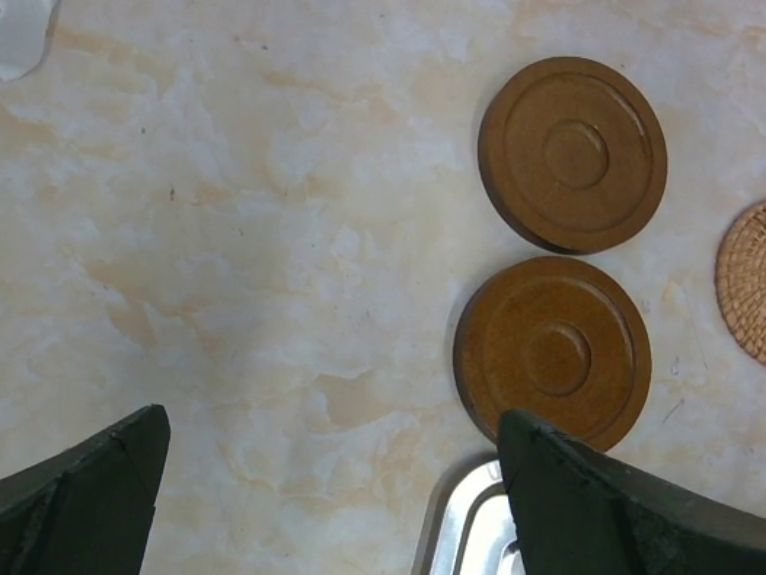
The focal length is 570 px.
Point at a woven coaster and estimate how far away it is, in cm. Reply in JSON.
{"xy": [753, 248], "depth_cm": 33.0}
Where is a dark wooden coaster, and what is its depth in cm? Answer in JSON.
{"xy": [552, 338], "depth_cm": 30.1}
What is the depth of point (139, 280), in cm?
27.2
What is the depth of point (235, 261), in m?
0.281
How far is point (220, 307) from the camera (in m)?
0.278
